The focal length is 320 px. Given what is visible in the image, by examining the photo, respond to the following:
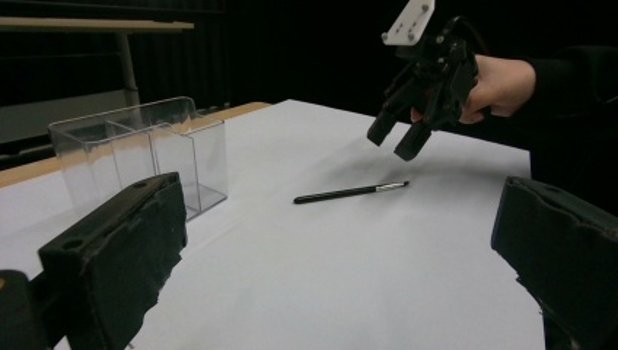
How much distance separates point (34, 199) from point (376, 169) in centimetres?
39.5

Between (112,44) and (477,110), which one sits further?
(112,44)

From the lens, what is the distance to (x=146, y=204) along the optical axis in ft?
0.24

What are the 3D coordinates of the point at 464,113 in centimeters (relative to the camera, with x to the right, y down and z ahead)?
(18.6, -7.5, 37.8)

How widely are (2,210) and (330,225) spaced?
31.7 centimetres

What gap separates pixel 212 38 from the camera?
9.527ft

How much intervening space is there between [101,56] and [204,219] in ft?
8.44

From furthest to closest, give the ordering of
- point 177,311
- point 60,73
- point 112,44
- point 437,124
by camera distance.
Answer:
point 112,44 → point 60,73 → point 437,124 → point 177,311

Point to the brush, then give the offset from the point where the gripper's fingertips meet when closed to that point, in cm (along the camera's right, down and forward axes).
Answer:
(350,191), offset (3.9, 1.2, 25.6)

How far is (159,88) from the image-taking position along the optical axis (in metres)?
2.68

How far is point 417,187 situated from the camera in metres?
0.40

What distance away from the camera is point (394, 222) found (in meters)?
0.33

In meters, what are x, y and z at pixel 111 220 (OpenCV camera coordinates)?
(-0.040, 0.009, 0.064)

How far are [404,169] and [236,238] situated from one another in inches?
10.24

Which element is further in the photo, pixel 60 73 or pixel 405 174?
pixel 60 73

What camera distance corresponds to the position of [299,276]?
0.824 feet

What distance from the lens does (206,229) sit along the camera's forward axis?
0.974 feet

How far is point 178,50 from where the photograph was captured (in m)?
2.70
